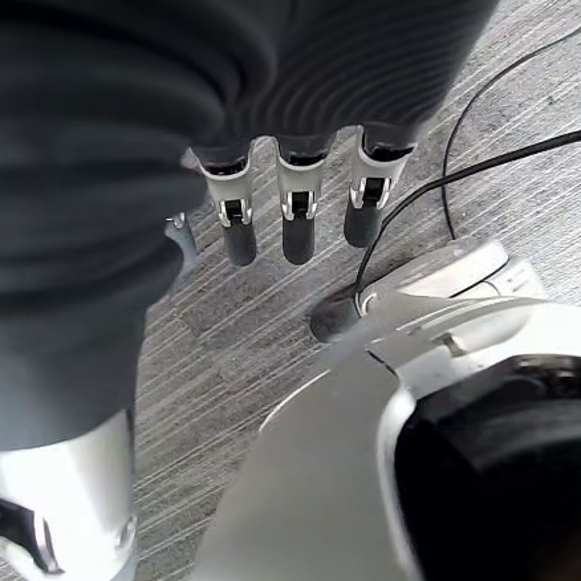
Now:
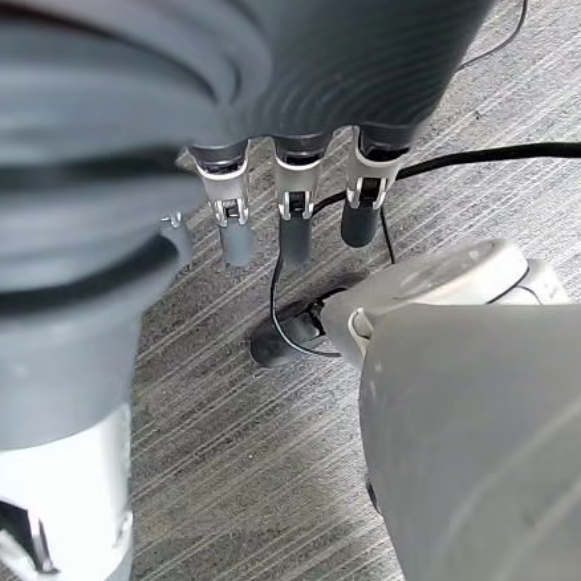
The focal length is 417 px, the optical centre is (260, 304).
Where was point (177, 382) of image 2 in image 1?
[244, 351]
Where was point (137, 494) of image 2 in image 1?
[208, 443]
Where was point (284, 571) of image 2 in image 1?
hidden
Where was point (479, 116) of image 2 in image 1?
[553, 101]
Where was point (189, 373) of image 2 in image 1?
[254, 344]
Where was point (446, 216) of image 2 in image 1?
[512, 203]
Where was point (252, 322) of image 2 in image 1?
[313, 301]
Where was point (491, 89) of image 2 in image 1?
[567, 73]
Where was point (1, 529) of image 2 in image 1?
on the gripper
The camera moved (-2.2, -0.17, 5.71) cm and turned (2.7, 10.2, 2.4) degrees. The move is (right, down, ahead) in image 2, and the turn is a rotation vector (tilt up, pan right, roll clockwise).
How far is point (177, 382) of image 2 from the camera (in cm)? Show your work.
Match in image 1: (244, 351)
Lens distortion: small
With the camera's turn undone = (244, 351) rotated by (-2.7, -10.2, -2.4) degrees = (170, 375)
Shift in x = 170 - 177 = -7 px, too small to triangulate
Estimated depth ~ 60.6 cm
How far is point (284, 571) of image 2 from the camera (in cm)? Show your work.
Match in image 1: hidden, so can't triangulate
Estimated depth ~ 64.0 cm
